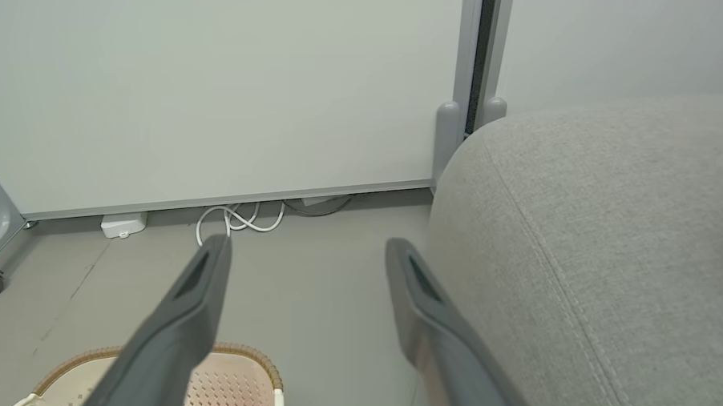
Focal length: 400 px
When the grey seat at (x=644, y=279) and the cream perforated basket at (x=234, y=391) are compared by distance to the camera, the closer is the grey seat.
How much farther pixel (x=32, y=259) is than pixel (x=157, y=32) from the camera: 16.8 cm.
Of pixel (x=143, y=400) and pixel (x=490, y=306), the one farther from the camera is pixel (x=490, y=306).
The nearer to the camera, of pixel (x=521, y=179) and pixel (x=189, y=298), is pixel (x=189, y=298).
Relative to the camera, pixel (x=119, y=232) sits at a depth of 83.3 cm.
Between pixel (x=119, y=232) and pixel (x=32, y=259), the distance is 20.0 cm.
